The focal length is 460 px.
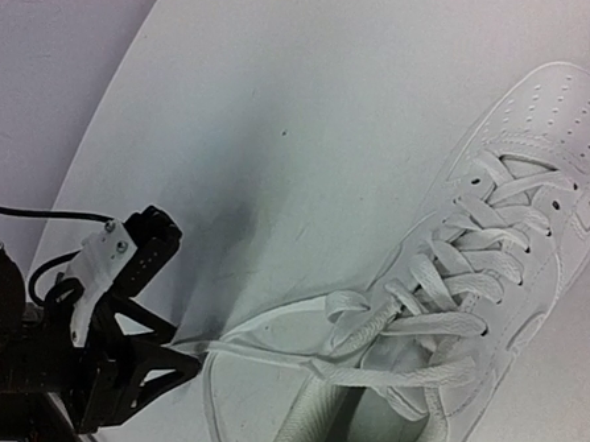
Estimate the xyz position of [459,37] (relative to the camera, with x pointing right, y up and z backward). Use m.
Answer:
(0.118, 0.134, -0.297)

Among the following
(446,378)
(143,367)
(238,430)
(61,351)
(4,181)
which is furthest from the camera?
(4,181)

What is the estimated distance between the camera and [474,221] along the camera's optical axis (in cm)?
17.3

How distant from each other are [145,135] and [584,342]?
1.454 feet

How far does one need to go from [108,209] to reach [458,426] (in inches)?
16.90

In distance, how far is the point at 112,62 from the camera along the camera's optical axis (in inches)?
22.81

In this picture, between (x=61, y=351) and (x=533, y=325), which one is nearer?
(x=533, y=325)

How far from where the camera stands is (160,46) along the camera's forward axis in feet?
1.703

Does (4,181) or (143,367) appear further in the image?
(4,181)

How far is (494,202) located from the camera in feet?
0.577

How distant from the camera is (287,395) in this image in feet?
0.941

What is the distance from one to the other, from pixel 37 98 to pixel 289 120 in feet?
1.230

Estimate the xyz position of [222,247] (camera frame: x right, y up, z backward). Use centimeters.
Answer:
(-5.8, -2.1, -35.8)

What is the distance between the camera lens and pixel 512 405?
8.29 inches

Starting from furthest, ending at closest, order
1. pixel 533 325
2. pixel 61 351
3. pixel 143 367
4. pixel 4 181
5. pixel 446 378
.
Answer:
pixel 4 181 > pixel 143 367 > pixel 61 351 > pixel 533 325 > pixel 446 378

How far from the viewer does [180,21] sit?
516 millimetres

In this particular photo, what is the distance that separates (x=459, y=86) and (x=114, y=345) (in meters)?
0.281

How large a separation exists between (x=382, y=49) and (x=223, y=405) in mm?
294

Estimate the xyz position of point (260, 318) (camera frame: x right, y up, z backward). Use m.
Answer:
(-0.024, -0.068, -0.314)

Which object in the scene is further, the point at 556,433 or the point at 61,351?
the point at 61,351

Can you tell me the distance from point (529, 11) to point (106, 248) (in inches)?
12.81

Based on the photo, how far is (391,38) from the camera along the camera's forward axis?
330 millimetres

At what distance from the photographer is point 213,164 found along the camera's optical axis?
394 millimetres
